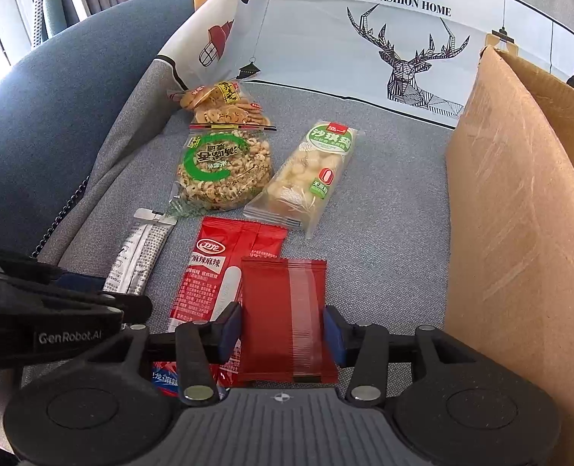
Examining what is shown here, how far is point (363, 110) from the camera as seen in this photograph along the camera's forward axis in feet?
0.965

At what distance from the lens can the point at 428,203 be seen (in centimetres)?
22.1

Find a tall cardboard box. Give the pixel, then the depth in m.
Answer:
(513, 225), 0.104 m

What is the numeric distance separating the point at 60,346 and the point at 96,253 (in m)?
0.139

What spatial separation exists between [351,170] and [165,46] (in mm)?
221

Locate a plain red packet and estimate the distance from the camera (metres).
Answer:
(285, 311), 0.140 metres

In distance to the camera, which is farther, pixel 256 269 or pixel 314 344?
pixel 256 269

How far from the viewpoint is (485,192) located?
14.5 cm

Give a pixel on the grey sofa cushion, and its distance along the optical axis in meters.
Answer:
(391, 201), 0.223 meters

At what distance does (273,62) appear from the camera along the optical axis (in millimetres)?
384

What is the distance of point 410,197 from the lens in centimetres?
22.5

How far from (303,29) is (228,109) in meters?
0.246

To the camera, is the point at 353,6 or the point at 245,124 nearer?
the point at 245,124

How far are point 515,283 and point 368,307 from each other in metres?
0.099

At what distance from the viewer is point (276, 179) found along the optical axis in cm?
20.7

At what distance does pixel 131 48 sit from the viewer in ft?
0.683

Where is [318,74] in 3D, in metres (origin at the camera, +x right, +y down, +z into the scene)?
(0.044, -0.220, 0.348)

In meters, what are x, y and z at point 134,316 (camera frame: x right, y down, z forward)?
(-0.096, 0.052, 0.156)

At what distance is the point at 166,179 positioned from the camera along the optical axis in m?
0.243

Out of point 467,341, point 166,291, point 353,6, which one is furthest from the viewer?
point 353,6
